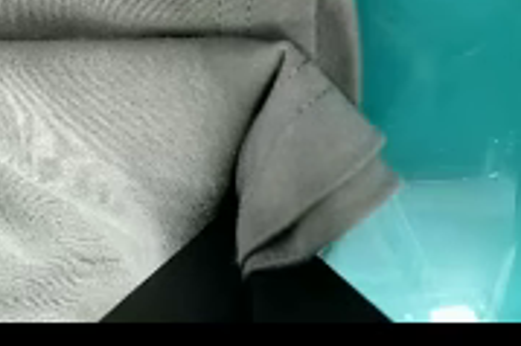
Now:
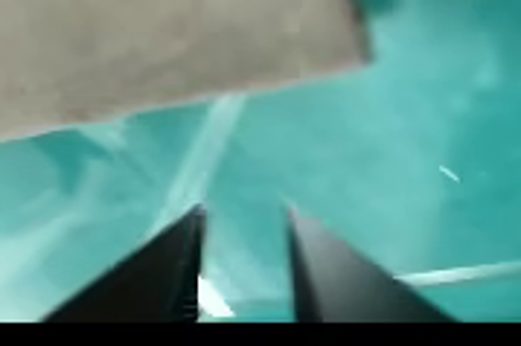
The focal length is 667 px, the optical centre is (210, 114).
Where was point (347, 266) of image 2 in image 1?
on the gripper
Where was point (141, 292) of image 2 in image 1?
on the gripper
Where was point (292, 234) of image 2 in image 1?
on the gripper
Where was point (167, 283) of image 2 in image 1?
on the gripper
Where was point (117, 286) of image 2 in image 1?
on the gripper
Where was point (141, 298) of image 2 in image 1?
on the gripper
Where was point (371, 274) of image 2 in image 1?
on the gripper
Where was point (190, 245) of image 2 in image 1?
on the gripper
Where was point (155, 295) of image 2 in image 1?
on the gripper
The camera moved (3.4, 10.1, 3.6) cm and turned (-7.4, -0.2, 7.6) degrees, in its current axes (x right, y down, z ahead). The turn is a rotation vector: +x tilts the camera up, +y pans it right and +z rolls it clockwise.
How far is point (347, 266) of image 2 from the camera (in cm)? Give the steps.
Match in image 1: it moves with the camera, so can't triangulate
Depth by eye ~ 12.6 cm
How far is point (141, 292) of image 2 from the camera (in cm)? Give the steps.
Match in image 1: it moves with the camera, so can't triangulate
Depth by eye ~ 11.6 cm
